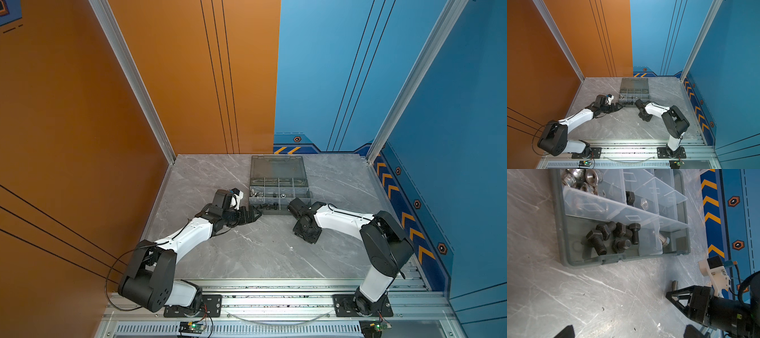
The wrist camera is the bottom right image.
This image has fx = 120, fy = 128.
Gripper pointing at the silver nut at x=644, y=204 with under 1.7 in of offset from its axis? no
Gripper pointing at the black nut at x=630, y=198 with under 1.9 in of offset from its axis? no
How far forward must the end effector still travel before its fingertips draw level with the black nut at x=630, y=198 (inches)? 7.0 in
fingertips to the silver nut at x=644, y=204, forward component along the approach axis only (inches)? 7.1 in
